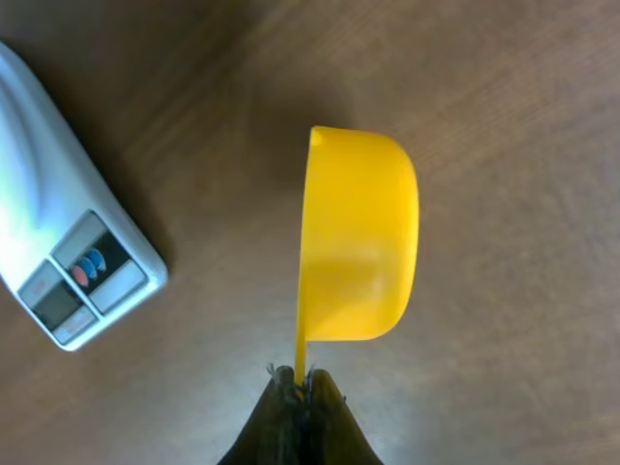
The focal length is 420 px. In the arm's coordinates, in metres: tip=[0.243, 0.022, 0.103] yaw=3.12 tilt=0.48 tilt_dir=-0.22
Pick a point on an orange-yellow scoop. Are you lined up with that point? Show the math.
Orange-yellow scoop: at (358, 245)
Going straight down, the gripper lands at: (422, 237)
Error right in the image ≈ 0.003 m
Error up in the image ≈ 0.028 m
Image right, in the arm's axes = (cos(yaw), sin(yaw)) = (cos(3.12), sin(3.12)) = (-1.000, 0.022)
Image up, in the arm's axes = (-sin(yaw), cos(yaw)) = (-0.022, -1.000)
Move = error right × image right + error up × image up = 0.003 × (-1.000, 0.022) + 0.028 × (-0.022, -1.000) = (-0.004, -0.028) m
Target = tip + move = (0.243, 0.022) + (-0.004, -0.028) = (0.239, -0.006) m
Length of the move = √((-0.004)² + (-0.028)²) = 0.028 m
Lined up (within 0.02 m)? 0.028 ≥ 0.02, so no
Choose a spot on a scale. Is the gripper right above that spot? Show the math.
Scale: at (74, 259)
Going straight down, the gripper lands at: (422, 237)
Error right in the image ≈ -0.222 m
Error up in the image ≈ -0.046 m
Image right, in the arm's axes = (cos(yaw), sin(yaw)) = (cos(3.12), sin(3.12)) = (-1.000, 0.022)
Image up, in the arm's axes = (-sin(yaw), cos(yaw)) = (-0.022, -1.000)
Move = error right × image right + error up × image up = -0.222 × (-1.000, 0.022) + (-0.046) × (-0.022, -1.000) = (0.223, 0.041) m
Target = tip + move = (0.243, 0.022) + (0.223, 0.041) = (0.466, 0.063) m
Length of the move = √(0.223² + 0.041²) = 0.227 m
Lined up (within 0.02 m)? 0.227 ≥ 0.02, so no
